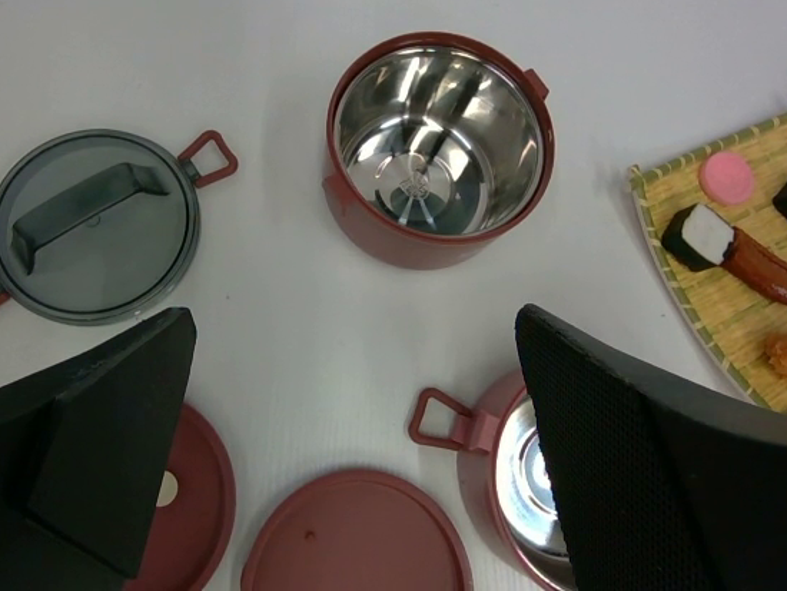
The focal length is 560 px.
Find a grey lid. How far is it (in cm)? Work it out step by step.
Position in the image: (92, 232)
Edges: (2, 283), (181, 168)
Size in pixels = √((181 - 2)² + (283 - 168)²) = 213 px
Real size ≈ 14.2 cm
Distance = focal length × real size / size in pixels = 560 × 14.2 / 213 = 37.3 cm
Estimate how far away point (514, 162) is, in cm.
38.6
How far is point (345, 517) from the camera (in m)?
0.362
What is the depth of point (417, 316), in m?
0.407
